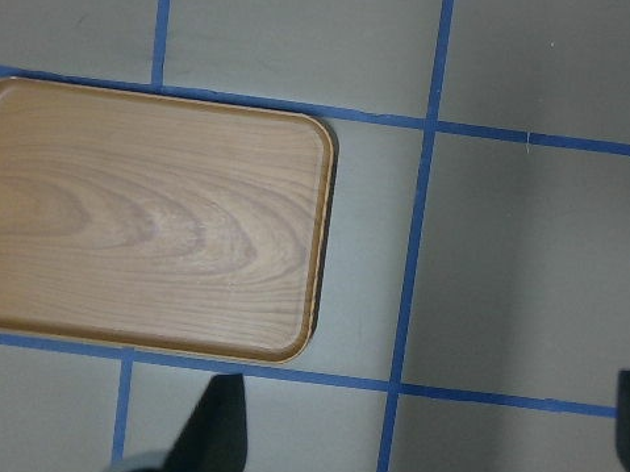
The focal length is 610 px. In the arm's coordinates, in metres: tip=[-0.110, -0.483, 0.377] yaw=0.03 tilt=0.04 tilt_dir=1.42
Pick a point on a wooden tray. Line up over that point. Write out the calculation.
Wooden tray: pixel (137, 218)
Spot straight below the gripper: (390, 205)
Offset right in the picture ≈ -0.223 m
Offset up in the picture ≈ -0.009 m
Picture right, in the arm's axes = (cos(yaw), sin(yaw)) = (cos(0.03), sin(0.03)) = (1.000, 0.030)
Picture up, in the arm's axes = (-sin(yaw), cos(yaw)) = (-0.030, 1.000)
Move = offset right · picture right + offset up · picture up = -0.223 · (1.000, 0.030) + (-0.009) · (-0.030, 1.000) = (-0.223, -0.016) m
New position = tip + move = (-0.110, -0.483) + (-0.223, -0.016) = (-0.333, -0.499) m
Length of the move = √((-0.223)² + (-0.016)²) = 0.224 m
Lined up to begin with (within 0.02 m)? 0.224 ≥ 0.02, so no
